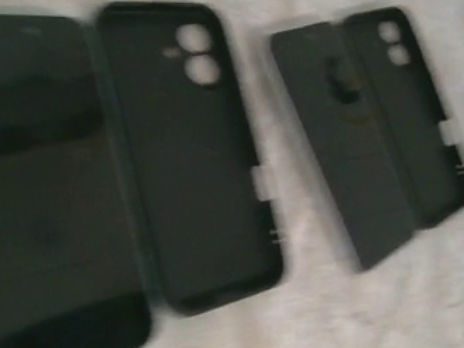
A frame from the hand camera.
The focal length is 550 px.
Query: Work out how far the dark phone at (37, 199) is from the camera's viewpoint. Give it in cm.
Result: About 22 centimetres from the camera.
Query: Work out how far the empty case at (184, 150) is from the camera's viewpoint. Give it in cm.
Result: About 27 centimetres from the camera.
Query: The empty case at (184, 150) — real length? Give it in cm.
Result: About 15 centimetres, I think.
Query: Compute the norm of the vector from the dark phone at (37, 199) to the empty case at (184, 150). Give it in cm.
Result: Around 8 centimetres.
